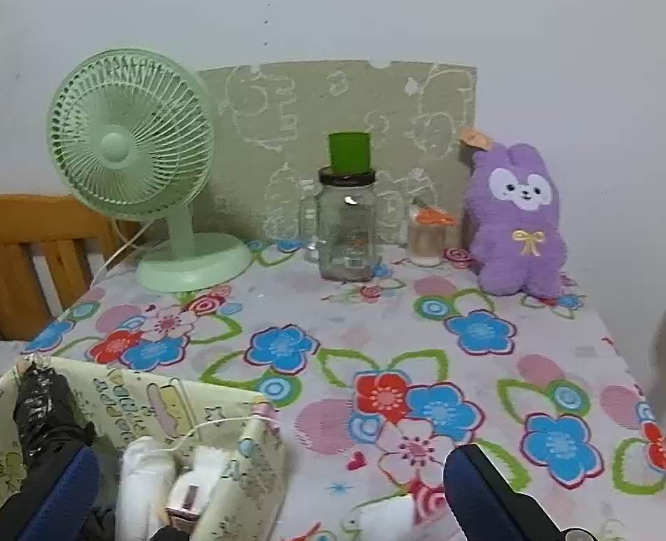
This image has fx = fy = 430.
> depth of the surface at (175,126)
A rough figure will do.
43 cm
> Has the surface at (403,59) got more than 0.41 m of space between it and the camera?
Yep
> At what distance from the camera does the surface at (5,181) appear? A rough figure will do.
70 cm
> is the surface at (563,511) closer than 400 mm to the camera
Yep
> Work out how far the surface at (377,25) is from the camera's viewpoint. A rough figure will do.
55 cm
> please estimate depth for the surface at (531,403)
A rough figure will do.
36 cm
